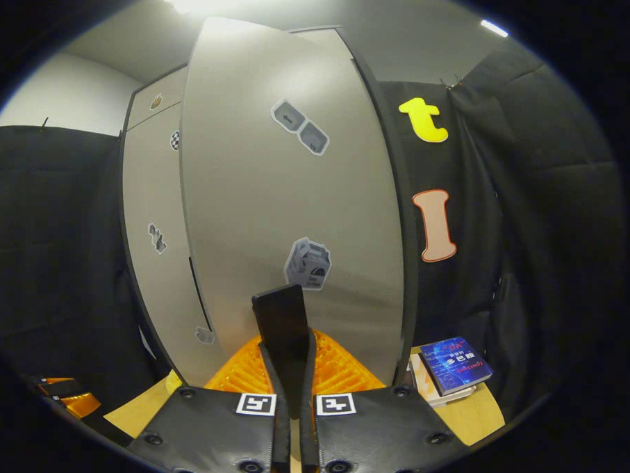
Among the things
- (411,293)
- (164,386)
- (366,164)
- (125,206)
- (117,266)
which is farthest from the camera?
(117,266)

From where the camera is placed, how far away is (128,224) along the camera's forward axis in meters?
0.337

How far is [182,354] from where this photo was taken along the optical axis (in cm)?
36.3

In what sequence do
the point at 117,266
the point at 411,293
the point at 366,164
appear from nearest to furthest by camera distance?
1. the point at 366,164
2. the point at 411,293
3. the point at 117,266

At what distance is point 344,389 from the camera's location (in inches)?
2.86

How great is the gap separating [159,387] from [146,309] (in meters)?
0.539

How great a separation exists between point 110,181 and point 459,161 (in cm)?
177.4

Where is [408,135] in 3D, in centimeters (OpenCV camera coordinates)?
(40.6, -48.0, 79.7)

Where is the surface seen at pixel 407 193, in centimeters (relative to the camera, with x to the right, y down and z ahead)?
(12.0, -6.3, 26.6)

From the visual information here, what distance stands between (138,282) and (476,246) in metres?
1.152

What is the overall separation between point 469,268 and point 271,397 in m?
1.019

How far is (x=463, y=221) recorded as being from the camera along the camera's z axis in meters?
0.799

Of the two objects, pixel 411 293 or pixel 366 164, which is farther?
pixel 411 293

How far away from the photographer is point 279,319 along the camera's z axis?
0.369ft

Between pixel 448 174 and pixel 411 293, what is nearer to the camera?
pixel 411 293

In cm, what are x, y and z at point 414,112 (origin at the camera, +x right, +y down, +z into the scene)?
(46.3, -62.7, 78.9)

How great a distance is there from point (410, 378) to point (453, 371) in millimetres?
153

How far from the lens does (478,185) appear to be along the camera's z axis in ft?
2.479

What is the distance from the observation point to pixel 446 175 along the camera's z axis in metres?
0.795

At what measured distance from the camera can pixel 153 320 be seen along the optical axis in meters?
0.361

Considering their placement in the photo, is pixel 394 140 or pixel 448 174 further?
pixel 448 174

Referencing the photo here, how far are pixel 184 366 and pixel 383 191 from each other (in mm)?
567

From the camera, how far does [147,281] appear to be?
1.144 ft
